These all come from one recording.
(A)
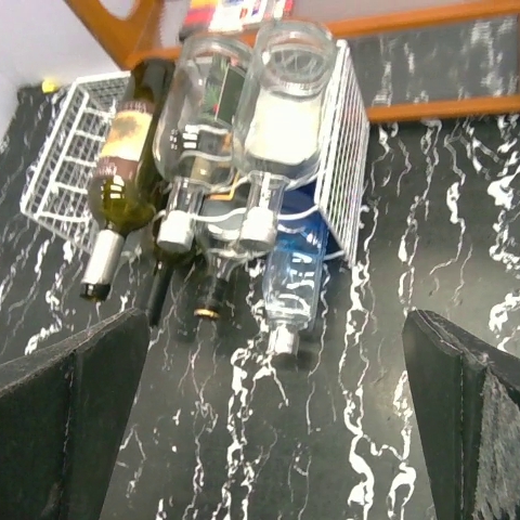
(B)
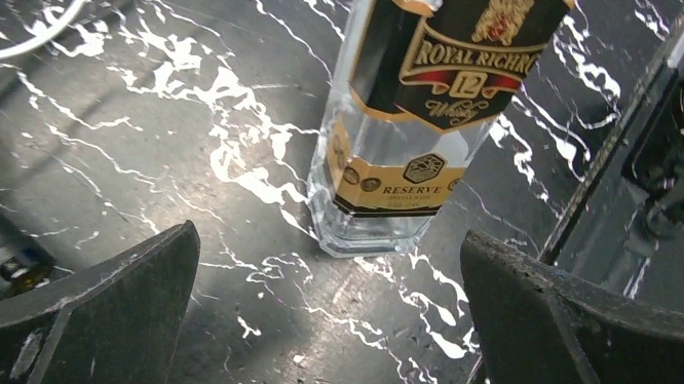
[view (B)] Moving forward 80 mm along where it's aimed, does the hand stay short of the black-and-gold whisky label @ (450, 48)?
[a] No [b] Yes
[a]
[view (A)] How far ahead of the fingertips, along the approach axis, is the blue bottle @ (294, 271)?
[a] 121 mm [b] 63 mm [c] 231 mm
[c]
